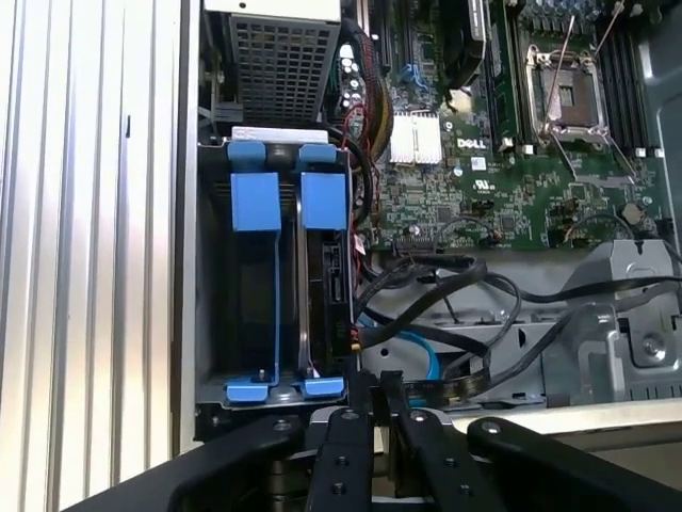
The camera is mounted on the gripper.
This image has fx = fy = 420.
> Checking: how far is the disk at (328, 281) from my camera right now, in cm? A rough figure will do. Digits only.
19
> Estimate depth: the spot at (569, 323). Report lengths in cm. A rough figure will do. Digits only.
24
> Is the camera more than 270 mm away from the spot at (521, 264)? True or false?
true
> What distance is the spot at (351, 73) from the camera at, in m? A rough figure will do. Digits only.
0.34
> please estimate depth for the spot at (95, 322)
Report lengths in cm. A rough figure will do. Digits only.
31
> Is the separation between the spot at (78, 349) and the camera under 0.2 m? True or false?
false
